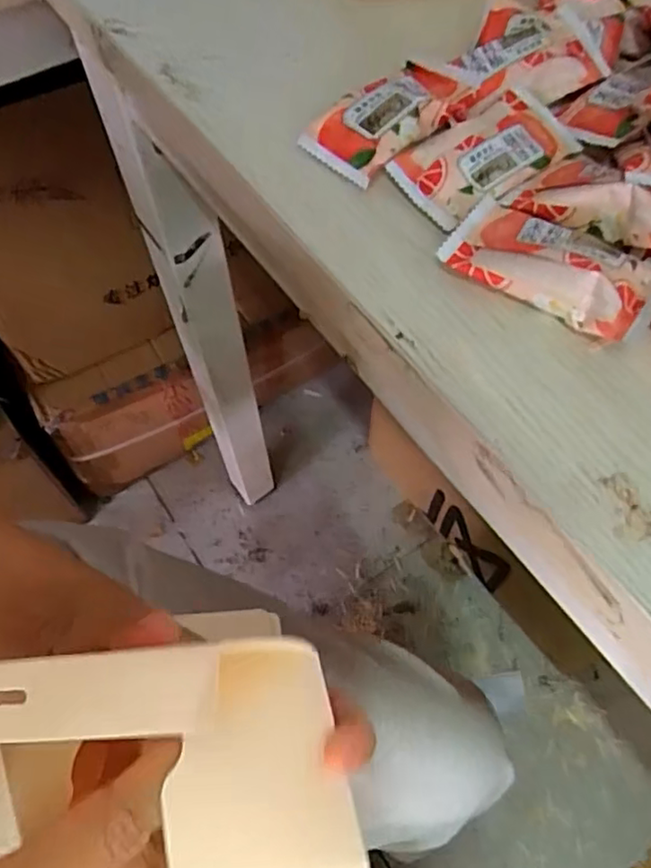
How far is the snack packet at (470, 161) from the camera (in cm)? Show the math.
Edges: (410, 200), (551, 113)
True size ~ 6.6 cm
Size in the image = sqrt((551 - 410)**2 + (200 - 113)**2) = 166 px
Focal length ~ 630 px
Depth = focal length * true size / size in the image = 630 * 6.6 / 166 = 25.0 cm
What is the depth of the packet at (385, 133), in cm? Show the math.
Edges: (327, 166), (444, 71)
True size ~ 6.3 cm
Size in the image = sqrt((444 - 327)**2 + (166 - 71)**2) = 151 px
Depth = focal length * true size / size in the image = 630 * 6.3 / 151 = 26.3 cm
